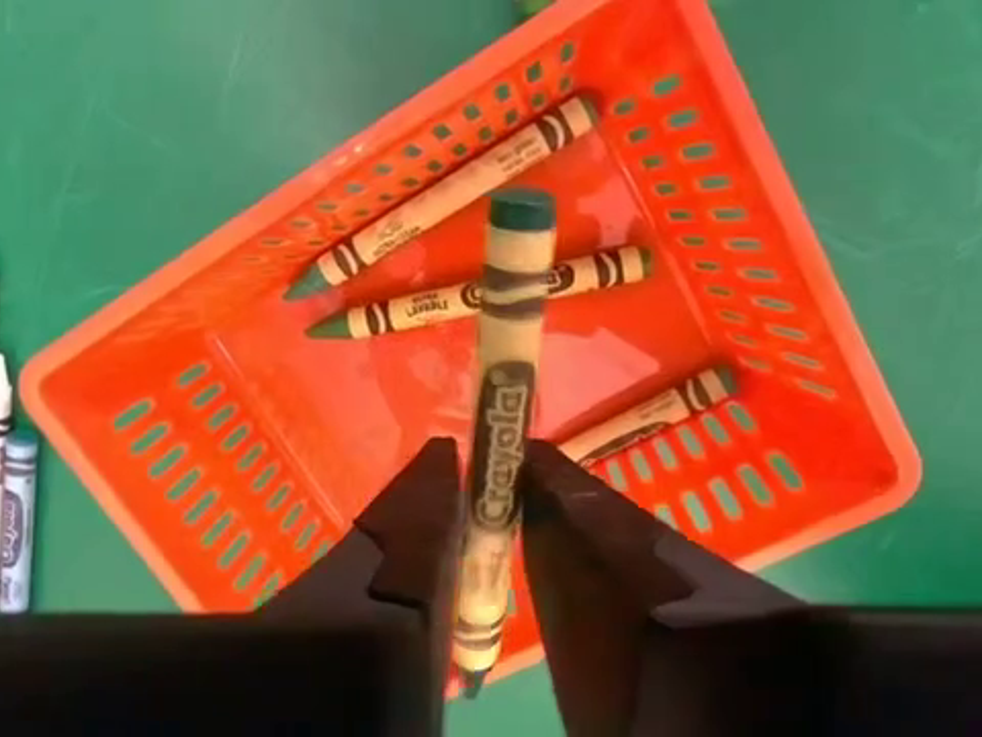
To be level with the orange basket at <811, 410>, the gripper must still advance 3.7cm.
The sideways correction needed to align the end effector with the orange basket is 7.1cm to the right.
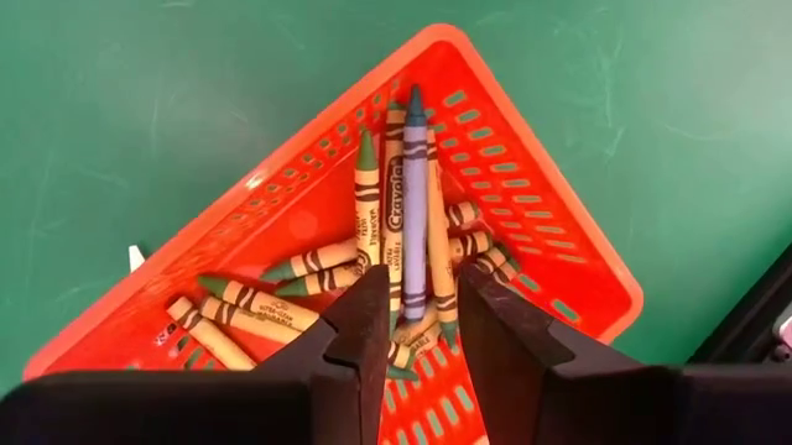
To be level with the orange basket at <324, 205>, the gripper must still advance 6.1cm.
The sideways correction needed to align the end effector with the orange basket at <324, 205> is 3.9cm to the left.
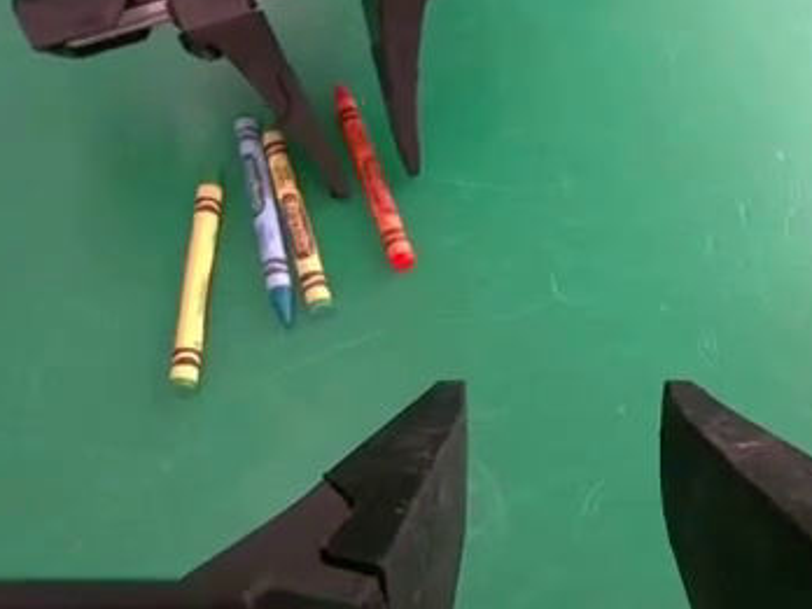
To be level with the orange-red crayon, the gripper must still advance 19.7cm.
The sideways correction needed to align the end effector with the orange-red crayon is 6.4cm to the left.
